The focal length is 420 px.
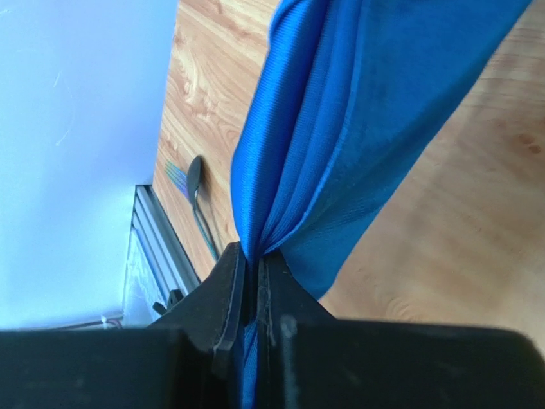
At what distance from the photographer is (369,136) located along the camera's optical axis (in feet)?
0.419

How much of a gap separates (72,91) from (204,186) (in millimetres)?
240

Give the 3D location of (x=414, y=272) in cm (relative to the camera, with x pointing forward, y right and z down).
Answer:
(20.8, 7.0, 3.4)

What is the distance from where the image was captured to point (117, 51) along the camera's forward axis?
506mm

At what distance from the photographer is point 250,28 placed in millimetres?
327

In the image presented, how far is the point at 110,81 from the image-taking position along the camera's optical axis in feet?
1.718

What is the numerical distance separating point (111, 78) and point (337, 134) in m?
0.481

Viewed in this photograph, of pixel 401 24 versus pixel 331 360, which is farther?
pixel 401 24

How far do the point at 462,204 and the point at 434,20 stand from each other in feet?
0.273

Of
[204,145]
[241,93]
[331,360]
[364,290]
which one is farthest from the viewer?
[204,145]

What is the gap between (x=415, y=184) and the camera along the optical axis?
205 mm

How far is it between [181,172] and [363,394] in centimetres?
44.5

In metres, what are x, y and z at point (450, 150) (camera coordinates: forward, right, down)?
(0.188, 0.079, -0.024)

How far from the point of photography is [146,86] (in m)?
0.544

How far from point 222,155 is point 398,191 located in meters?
0.205

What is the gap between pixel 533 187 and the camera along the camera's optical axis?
0.160m

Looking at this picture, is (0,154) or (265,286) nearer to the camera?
(265,286)

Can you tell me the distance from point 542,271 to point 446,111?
0.071 m

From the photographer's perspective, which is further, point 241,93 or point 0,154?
point 0,154

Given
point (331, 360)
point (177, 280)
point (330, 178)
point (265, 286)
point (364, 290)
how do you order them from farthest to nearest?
point (177, 280), point (364, 290), point (330, 178), point (265, 286), point (331, 360)

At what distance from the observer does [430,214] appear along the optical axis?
199 mm

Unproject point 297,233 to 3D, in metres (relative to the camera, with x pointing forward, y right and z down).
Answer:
(0.129, 0.008, 0.009)

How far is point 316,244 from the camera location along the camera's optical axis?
5.47 inches
